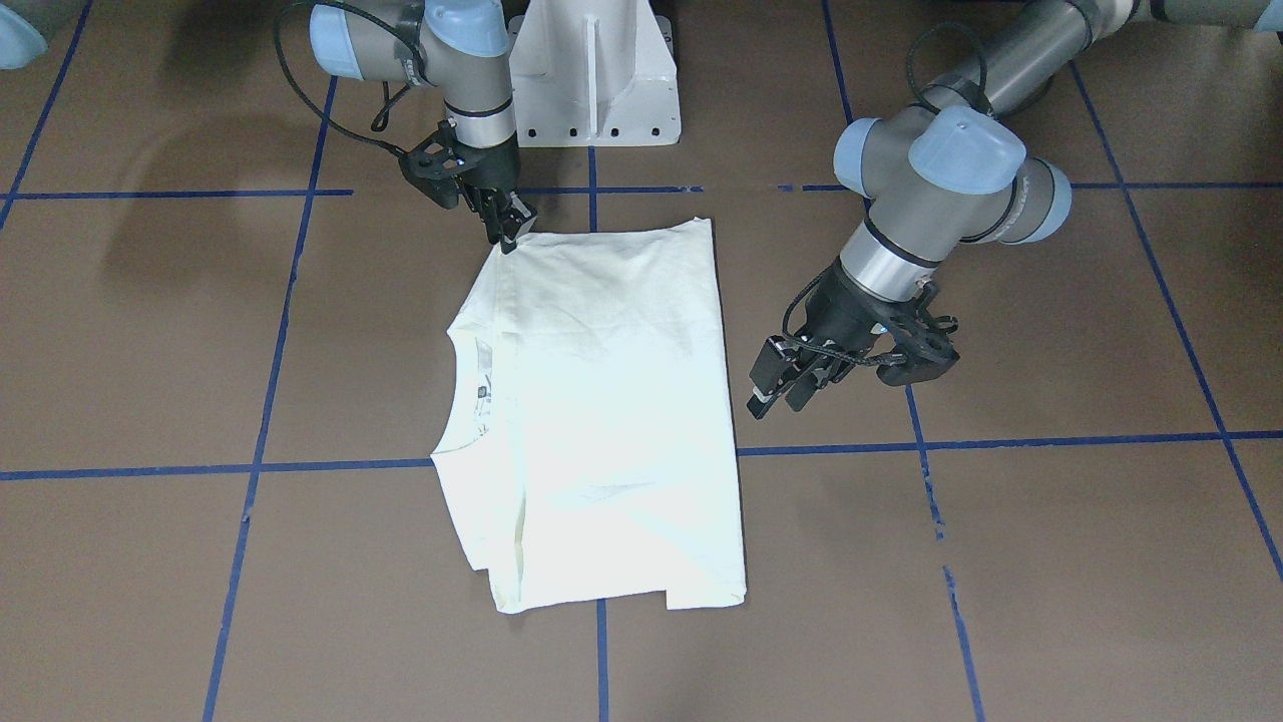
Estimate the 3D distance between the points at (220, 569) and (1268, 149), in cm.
158.9
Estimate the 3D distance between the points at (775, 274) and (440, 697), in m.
0.657
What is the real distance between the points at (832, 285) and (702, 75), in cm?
63.1
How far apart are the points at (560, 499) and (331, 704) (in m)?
0.309
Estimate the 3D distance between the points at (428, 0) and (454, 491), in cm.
51.7
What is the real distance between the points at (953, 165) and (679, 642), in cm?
54.1
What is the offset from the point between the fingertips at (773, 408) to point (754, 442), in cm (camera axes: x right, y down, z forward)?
-0.1, 4.9, 12.0
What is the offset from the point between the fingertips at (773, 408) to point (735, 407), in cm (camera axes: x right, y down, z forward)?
-2.3, 0.7, 13.4
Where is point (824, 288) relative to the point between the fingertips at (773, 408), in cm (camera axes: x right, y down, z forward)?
2.6, -11.5, -10.9
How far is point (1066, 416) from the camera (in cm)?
88.5
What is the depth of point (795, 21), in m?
1.164
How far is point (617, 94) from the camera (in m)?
1.044
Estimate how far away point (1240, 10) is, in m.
0.684
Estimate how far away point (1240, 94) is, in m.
1.138
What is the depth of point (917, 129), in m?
0.679
